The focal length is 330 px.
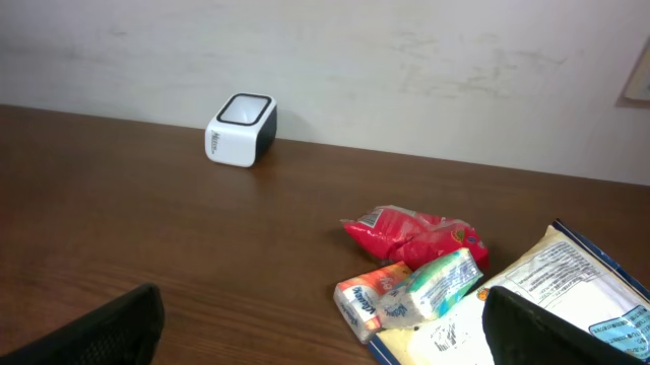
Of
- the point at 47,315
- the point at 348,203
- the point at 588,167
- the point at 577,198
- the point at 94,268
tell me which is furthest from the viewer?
the point at 588,167

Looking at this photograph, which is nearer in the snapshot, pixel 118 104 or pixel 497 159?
pixel 497 159

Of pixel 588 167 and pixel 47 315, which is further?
pixel 588 167

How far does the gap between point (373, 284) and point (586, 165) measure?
50.8 centimetres

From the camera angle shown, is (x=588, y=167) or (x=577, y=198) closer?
(x=577, y=198)

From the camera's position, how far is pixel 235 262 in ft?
1.15

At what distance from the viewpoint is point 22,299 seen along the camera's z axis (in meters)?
0.29

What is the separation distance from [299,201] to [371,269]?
6.10 inches

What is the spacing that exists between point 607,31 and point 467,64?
0.19m

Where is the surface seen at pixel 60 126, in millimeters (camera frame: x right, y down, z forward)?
(-529, -111, 660)

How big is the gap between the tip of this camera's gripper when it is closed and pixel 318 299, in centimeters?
23.1

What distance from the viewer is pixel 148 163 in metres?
0.54

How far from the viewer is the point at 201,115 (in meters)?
0.67

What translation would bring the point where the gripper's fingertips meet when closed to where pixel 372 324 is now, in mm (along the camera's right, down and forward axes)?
(40, 78, 163)

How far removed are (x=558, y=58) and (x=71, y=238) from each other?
704 millimetres

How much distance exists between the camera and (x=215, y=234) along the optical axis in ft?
1.28

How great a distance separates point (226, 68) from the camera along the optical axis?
2.035 ft

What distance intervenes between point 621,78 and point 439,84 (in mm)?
262

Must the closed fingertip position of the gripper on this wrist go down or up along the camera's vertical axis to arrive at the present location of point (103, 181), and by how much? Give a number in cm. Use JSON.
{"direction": "up", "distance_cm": 3.4}

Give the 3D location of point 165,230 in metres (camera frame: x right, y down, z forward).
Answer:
(-0.186, 0.059, 0.390)

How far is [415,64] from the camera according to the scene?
54.6 cm

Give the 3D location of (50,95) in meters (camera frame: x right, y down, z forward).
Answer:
(-0.604, -0.190, 0.725)

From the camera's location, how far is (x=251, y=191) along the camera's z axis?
479 mm

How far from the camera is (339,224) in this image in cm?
42.0

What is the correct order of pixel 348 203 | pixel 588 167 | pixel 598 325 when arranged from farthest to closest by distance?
pixel 588 167, pixel 348 203, pixel 598 325

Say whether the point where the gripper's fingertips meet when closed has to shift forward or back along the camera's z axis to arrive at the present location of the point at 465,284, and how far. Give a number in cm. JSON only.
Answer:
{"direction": "forward", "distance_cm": 14.8}

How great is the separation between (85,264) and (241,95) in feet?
1.18
